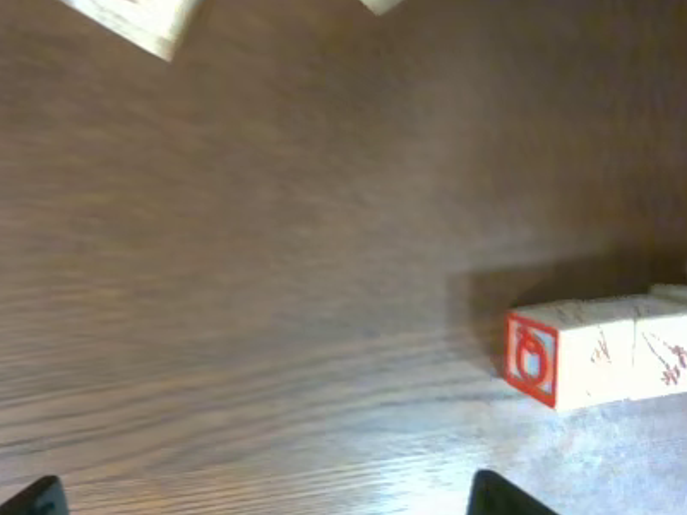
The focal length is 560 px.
the block at pixel (569, 337) lateral side: Right.
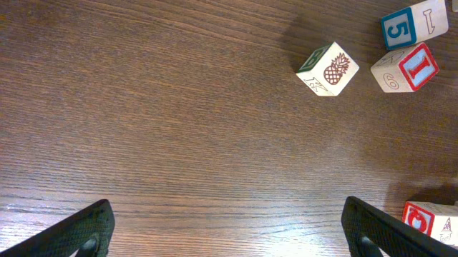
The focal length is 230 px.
the block at pixel (330, 68) lateral side: Right.
